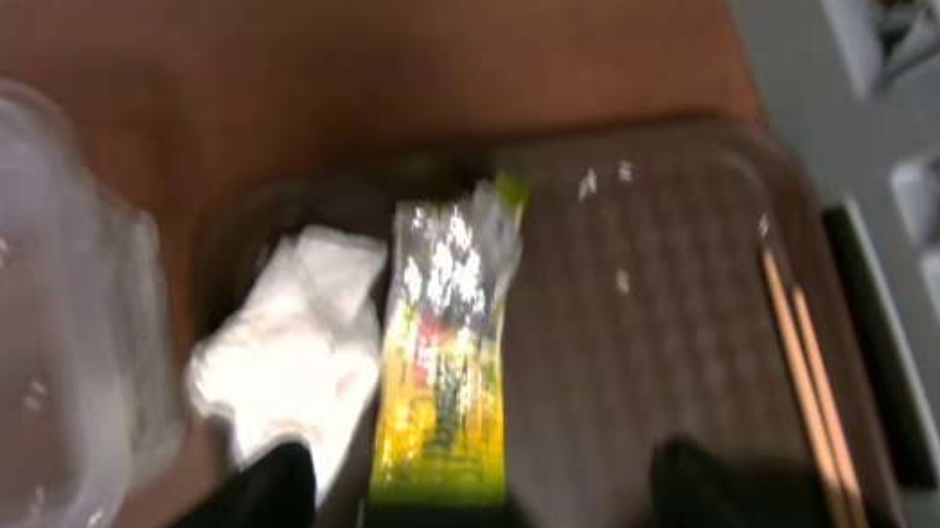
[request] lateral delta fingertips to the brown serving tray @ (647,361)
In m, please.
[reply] right by 0.078 meters
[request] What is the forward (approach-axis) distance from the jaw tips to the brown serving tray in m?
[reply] 0.160 meters
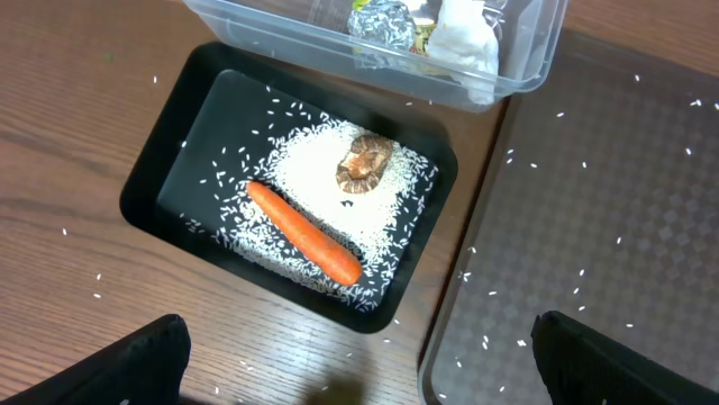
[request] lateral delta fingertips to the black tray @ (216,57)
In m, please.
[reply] left by 0.147 meters
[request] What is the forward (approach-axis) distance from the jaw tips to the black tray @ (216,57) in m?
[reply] 0.319 meters
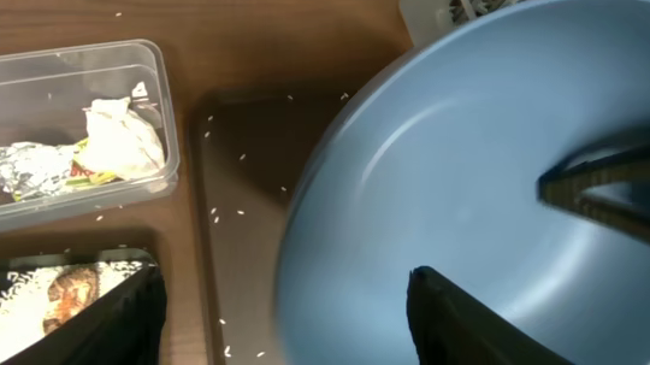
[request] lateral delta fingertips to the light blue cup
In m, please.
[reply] right by 0.110 meters
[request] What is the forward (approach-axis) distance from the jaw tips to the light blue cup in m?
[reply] 0.091 meters
